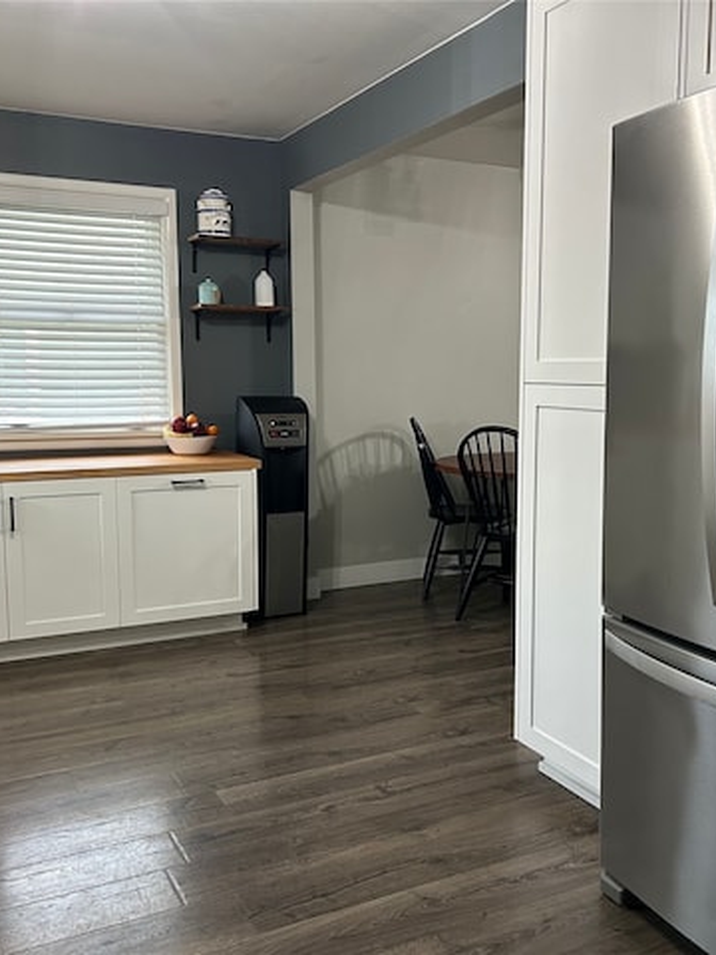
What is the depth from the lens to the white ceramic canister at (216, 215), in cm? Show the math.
Edge pixels: (214, 187), (214, 236)
True size parallel to the image plane: about 24.1 cm
Size in the image = 236 - 187 = 49 px
Focal length: about 950 px
Depth = focal length * true size / size in the image = 950 * 24.1 / 49 = 467.2 cm
